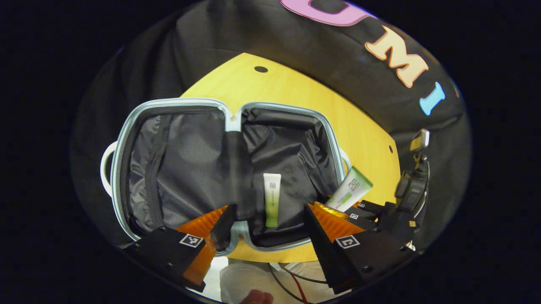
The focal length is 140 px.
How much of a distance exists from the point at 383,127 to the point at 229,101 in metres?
0.84

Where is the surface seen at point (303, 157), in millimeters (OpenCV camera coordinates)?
(81, 9, 318)

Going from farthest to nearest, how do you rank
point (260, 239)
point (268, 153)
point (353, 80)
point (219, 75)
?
point (353, 80) > point (219, 75) > point (268, 153) > point (260, 239)

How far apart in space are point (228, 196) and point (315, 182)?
8.27 inches

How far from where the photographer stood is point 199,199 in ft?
0.58

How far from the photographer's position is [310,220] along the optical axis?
0.11m

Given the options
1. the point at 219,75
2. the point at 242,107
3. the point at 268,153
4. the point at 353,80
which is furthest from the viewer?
the point at 353,80

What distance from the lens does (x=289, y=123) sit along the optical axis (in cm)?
31.1

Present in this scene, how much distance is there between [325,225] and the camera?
9.1 cm

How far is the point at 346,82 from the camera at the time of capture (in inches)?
17.87

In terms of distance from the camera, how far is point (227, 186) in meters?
0.18

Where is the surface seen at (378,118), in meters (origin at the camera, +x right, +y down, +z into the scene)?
(0.611, -0.228, 0.552)

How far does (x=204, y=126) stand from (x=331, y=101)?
508 mm

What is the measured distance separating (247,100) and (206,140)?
0.20 meters

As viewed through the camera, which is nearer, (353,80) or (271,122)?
(271,122)

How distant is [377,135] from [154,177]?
2.857 ft

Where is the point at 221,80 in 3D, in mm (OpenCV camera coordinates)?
(-151, -261, 345)

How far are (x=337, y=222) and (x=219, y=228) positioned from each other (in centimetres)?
10.0

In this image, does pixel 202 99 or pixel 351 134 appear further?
pixel 351 134

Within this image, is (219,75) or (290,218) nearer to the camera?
(290,218)

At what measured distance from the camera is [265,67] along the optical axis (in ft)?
1.44

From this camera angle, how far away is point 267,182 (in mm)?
262

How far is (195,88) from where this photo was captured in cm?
30.2
